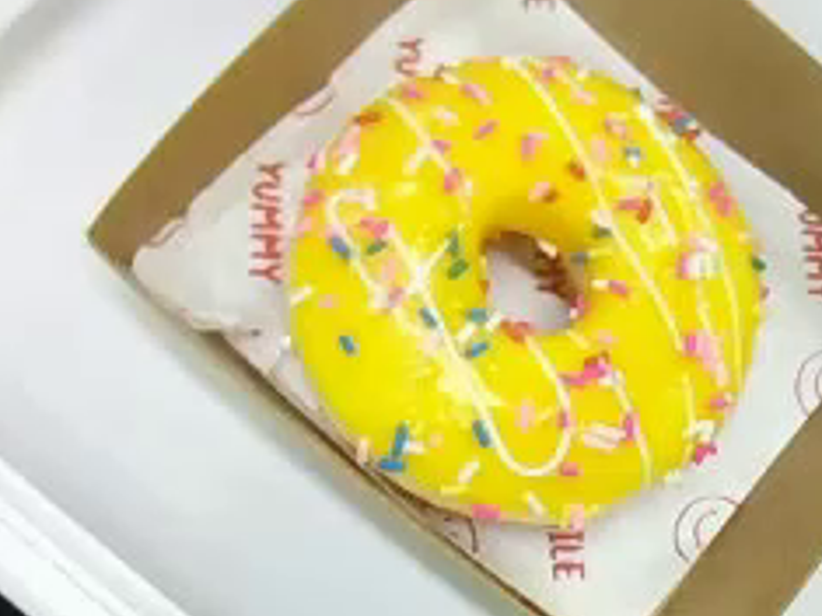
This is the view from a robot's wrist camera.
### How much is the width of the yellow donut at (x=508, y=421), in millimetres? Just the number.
88

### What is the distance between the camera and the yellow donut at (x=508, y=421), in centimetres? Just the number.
22.5

